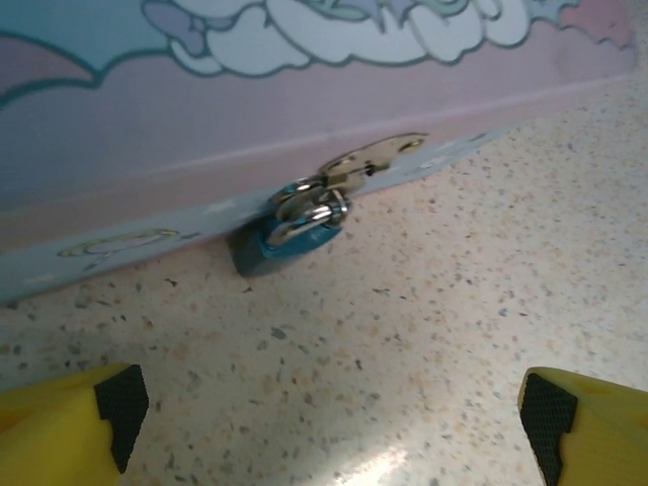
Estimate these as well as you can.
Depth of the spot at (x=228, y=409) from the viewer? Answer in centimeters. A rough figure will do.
11 centimeters
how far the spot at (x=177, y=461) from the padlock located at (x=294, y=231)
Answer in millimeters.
67 millimeters
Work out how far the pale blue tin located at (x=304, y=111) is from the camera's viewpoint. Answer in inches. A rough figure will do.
2 inches
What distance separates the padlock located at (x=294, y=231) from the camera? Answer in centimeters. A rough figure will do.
9 centimeters
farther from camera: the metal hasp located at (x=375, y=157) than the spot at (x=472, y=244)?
no
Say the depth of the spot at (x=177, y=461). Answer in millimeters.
100 millimeters
